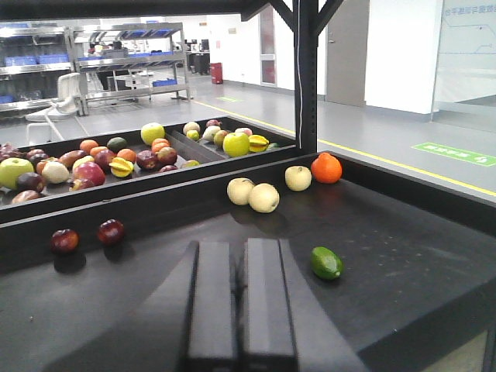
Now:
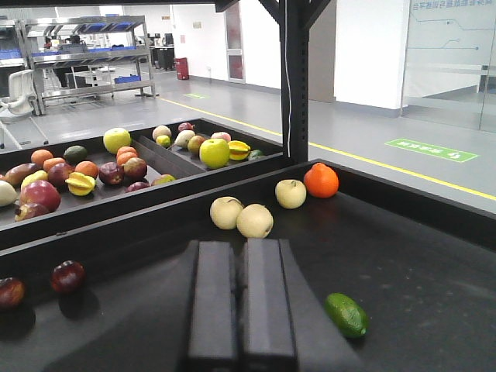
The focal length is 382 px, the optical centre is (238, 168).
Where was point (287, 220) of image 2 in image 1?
[292, 199]
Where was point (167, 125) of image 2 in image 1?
[197, 122]
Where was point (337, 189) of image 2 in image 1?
[340, 176]
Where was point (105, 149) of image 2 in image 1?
[142, 141]
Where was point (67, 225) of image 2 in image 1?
[110, 195]
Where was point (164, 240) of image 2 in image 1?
[188, 211]
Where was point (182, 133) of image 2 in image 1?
[209, 128]
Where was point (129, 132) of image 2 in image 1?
[163, 127]
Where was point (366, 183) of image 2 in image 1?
[365, 170]
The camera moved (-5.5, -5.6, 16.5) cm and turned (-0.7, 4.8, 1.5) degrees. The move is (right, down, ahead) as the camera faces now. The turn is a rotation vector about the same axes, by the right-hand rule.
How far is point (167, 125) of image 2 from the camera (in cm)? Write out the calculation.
Same point in image 1: (197, 122)
Lens distortion: small
Corrected for the turn = (197, 122) rotated by (0.7, -4.8, -1.5) degrees = (163, 118)
Parallax in y = 118 - 125 = -7 px, too small to triangulate
Estimated depth ~ 174.1 cm
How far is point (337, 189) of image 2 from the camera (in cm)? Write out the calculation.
Same point in image 1: (340, 176)
Lens distortion: small
Corrected for the turn = (340, 176) rotated by (0.7, -4.8, -1.5) degrees = (306, 169)
Parallax in x = 306 - 337 = -31 px
Pixels from centre = 306 - 238 = 68 px
Depth = (focal length * move right - pixels from centre * move ahead) / parallax = (382 * (-5.5) - 68 * 16.5) / (-31) = (-2101 - 1122) / (-31) = -3223 / (-31) = 104.0 cm
